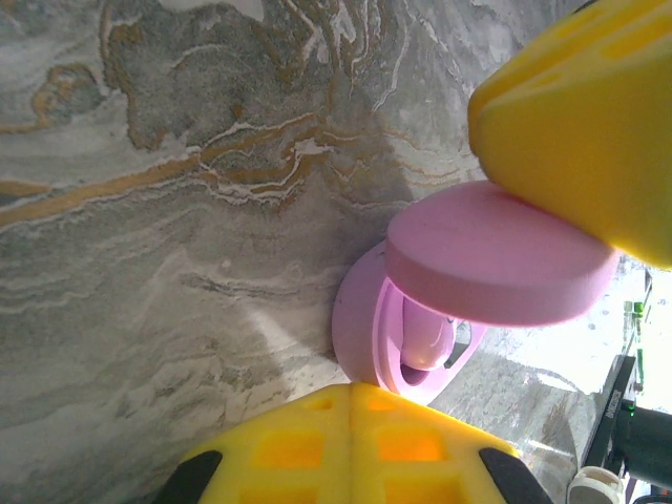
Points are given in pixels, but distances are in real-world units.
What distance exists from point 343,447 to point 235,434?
18 mm

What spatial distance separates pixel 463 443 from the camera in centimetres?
6.4

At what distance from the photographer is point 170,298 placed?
6.9cm

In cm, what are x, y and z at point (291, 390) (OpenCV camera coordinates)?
(-1.1, 3.0, 8.9)

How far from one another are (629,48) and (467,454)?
2.69 inches

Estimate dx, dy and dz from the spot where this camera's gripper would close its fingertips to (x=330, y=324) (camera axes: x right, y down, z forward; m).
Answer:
(-0.004, -0.018, 0.005)

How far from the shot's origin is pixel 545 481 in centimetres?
23.6

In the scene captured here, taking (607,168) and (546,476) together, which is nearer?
(607,168)

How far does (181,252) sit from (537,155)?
0.064 meters

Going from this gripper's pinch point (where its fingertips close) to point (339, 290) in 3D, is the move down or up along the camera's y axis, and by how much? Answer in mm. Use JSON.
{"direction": "up", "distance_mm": 26}

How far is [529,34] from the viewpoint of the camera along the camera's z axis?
0.616 feet

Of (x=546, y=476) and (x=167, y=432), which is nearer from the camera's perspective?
(x=167, y=432)

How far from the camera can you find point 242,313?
0.079 metres

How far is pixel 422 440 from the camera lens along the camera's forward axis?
0.070m

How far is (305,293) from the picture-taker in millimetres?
91

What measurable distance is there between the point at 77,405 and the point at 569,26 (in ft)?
0.383

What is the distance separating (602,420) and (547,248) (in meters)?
0.375

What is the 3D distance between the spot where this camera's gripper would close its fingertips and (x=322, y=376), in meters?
0.009

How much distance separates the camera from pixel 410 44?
0.386 feet

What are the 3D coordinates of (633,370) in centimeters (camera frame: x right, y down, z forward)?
(31.1, 12.5, 43.3)

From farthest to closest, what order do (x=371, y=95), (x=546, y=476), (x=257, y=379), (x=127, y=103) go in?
(x=546, y=476)
(x=371, y=95)
(x=257, y=379)
(x=127, y=103)

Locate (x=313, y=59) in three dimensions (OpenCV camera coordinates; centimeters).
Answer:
(-0.6, -4.3, 9.0)

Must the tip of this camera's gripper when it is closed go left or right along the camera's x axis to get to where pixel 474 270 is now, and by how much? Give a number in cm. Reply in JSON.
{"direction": "right", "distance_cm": 2.0}

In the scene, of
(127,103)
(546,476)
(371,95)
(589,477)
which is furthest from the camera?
(589,477)

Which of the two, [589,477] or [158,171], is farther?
[589,477]

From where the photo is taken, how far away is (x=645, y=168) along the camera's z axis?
0.060m

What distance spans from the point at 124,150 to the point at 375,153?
62 mm
